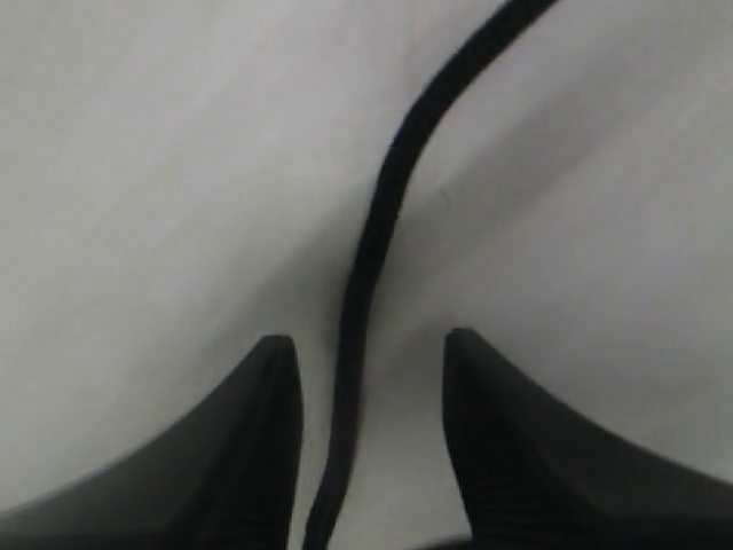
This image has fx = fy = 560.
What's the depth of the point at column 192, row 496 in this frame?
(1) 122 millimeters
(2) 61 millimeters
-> 2
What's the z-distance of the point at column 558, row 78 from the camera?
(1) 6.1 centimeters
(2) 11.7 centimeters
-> 2
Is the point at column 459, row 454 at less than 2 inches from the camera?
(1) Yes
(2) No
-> 2
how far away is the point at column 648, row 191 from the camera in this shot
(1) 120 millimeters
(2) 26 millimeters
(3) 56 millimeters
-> 1
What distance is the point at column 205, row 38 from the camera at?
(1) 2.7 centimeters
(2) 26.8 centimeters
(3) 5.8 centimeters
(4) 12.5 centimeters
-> 4
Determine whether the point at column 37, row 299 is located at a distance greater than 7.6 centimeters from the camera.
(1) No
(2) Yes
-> 2
